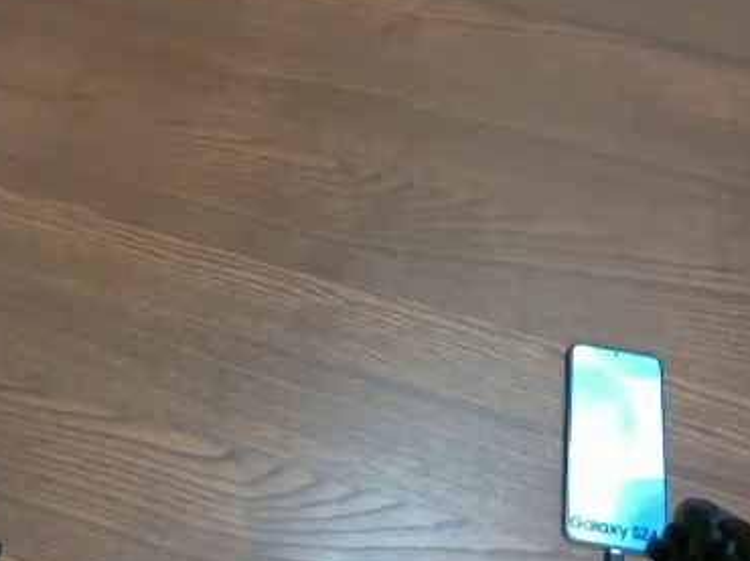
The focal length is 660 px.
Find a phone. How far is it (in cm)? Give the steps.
Pixel: (617, 483)
Edge pixels: (615, 547), (619, 351)
Apparent size = sqrt((619 - 615)^2 + (547 - 351)^2) = 196 px
Actual size: about 15.6 cm
Distance = focal length * actual size / apparent size = 660 * 15.6 / 196 = 52.5 cm
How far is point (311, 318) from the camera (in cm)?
55.2
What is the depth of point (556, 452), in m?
0.514
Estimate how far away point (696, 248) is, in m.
0.593
